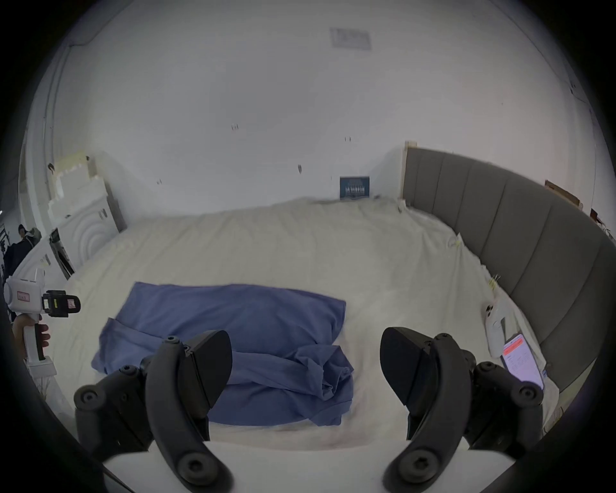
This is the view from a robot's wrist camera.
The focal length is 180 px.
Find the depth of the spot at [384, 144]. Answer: roughly 88cm
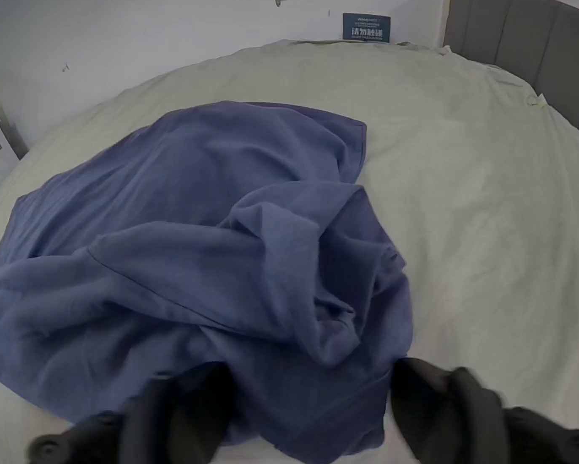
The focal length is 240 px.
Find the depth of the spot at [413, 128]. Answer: roughly 20cm
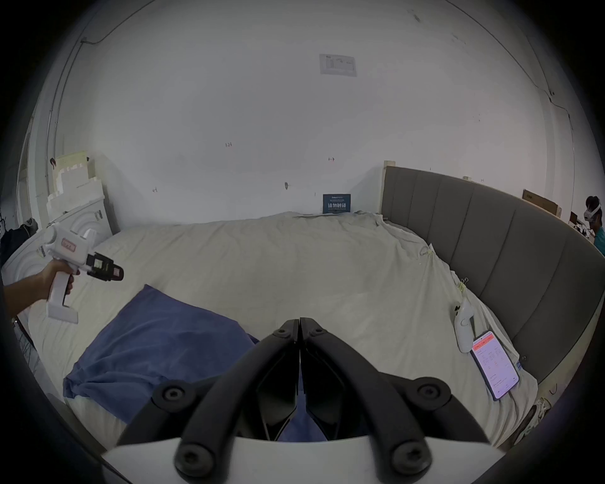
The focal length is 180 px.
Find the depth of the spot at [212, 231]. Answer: roughly 87cm
